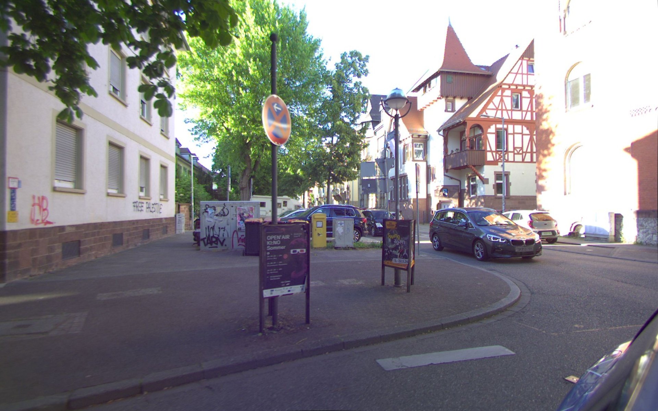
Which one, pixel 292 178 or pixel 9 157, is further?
pixel 292 178

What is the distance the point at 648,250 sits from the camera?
1157 cm

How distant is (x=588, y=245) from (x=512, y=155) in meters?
17.7

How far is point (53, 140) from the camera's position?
7622 mm

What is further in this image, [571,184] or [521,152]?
[521,152]

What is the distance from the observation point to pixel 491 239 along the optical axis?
33.9 ft

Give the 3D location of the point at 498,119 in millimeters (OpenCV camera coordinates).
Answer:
(15052, -6860, 29426)

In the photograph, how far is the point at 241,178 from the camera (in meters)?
29.1

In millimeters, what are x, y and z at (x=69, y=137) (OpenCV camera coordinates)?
(-6422, -1550, 8571)

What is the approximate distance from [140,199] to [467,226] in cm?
1207

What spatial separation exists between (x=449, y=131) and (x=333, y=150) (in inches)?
542

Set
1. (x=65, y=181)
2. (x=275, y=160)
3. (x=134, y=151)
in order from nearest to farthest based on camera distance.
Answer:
(x=65, y=181) < (x=134, y=151) < (x=275, y=160)

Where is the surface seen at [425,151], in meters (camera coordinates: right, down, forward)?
(10.57, -5.02, 35.52)

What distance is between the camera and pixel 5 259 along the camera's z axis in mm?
6161

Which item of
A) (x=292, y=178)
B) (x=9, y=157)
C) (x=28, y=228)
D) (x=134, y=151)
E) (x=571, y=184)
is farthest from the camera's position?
(x=292, y=178)

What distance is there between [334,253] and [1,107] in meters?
8.44

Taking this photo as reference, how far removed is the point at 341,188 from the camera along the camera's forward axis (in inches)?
2568

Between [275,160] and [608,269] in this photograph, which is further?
[275,160]

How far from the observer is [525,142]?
1174 inches

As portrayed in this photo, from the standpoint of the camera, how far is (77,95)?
17.1 feet

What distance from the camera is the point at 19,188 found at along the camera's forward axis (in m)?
6.55

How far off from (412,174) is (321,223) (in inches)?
978

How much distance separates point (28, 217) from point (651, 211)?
1997cm
